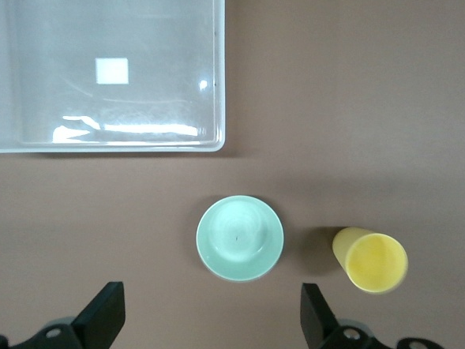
Q1. Is the yellow cup @ <373, 259> located on the left relative to the gripper in this image?
A: No
B: Yes
A1. A: No

Q2. Is the mint-green bowl @ <240, 230> located on the left relative to the gripper in this image?
A: Yes
B: No
A2. B: No

Q3. What is the forward (approach-axis) distance from the jaw tips to the yellow cup @ <373, 259>?
A: 14.4in
B: 10.0in
A3. B: 10.0in

Q4. How far must I push the gripper forward so the fingertips line up with the mint-green bowl @ <240, 230>?
A: 11.6in
B: 16.5in
A4. A: 11.6in

